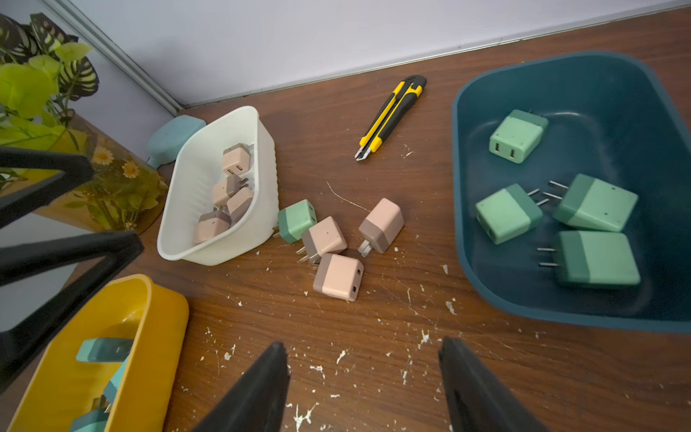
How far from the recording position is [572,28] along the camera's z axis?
368 mm

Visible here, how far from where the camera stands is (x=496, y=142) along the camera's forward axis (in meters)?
0.283

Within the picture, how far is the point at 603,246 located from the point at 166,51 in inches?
32.68

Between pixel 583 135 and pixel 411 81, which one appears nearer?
pixel 583 135

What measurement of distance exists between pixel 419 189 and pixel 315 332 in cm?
21.1

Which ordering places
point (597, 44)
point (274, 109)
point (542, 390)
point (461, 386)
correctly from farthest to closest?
1. point (274, 109)
2. point (597, 44)
3. point (542, 390)
4. point (461, 386)

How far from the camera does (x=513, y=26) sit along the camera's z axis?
38.2 centimetres

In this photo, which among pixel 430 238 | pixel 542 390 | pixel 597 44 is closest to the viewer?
pixel 542 390

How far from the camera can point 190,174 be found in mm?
447

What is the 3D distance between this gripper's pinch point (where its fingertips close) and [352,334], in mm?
182

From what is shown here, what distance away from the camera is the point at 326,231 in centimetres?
30.7

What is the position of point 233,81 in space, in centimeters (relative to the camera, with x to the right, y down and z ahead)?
(-29.7, -30.6, 58.4)

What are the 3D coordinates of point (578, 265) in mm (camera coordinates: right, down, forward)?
(184, 37, 200)

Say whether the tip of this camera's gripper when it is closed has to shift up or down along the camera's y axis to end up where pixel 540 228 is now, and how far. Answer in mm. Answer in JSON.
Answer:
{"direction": "up", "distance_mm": 40}

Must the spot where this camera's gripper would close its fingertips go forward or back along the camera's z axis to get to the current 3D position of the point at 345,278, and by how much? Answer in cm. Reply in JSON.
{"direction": "forward", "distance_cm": 17.4}

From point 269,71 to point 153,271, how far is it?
443 millimetres

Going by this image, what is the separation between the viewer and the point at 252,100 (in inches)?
24.07

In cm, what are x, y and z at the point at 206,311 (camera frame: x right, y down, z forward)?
(-21.5, 12.6, 34.7)

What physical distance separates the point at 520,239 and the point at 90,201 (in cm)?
65.6

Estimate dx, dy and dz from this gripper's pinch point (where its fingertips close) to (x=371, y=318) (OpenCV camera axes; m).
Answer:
(0.016, 0.053, 0.170)

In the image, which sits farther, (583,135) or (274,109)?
(274,109)

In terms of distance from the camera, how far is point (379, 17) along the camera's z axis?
0.409 metres

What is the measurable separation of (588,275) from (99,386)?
58.7 centimetres

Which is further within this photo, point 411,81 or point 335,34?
point 335,34

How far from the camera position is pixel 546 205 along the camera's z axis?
256 mm

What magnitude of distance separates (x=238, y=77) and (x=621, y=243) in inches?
27.72

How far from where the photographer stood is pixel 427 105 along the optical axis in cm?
39.7
